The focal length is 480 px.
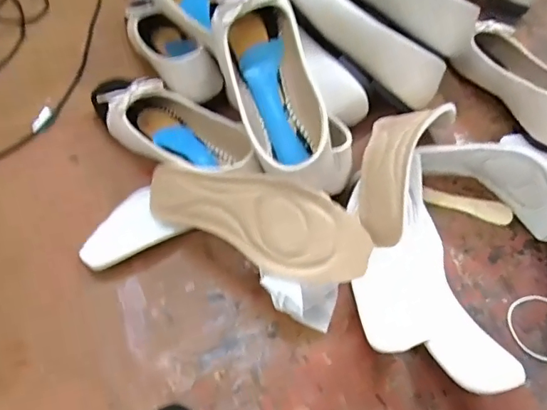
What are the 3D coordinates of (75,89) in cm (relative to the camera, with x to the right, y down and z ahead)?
(-26.6, -15.5, 64.1)

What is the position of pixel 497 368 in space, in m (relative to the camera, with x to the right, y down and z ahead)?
(0.182, 0.133, 0.387)

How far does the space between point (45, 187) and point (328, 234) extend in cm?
32.4

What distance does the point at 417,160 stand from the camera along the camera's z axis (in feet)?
1.636

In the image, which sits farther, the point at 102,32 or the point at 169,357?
the point at 102,32

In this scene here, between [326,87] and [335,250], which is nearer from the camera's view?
[335,250]

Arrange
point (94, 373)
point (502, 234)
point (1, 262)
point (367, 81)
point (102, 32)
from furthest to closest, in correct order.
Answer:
point (102, 32) → point (367, 81) → point (502, 234) → point (1, 262) → point (94, 373)

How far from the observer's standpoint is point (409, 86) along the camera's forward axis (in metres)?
0.569

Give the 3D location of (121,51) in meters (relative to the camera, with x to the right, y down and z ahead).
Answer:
(-0.221, -0.221, 0.693)

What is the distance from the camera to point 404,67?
56.4cm

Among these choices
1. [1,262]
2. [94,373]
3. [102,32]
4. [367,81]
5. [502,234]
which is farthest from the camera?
[102,32]

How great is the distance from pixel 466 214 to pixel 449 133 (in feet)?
0.366

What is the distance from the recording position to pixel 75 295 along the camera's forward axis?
45.6cm

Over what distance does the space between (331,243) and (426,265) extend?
0.120m

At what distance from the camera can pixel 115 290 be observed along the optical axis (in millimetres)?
459

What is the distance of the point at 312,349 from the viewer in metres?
0.430

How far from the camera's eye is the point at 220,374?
0.414m

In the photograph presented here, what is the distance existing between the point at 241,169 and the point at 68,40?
428 mm

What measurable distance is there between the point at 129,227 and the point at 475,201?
37.7cm

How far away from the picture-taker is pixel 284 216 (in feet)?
1.409

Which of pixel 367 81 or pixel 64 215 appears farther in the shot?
pixel 367 81

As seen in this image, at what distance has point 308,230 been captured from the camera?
1.397 feet

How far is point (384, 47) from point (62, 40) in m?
0.468
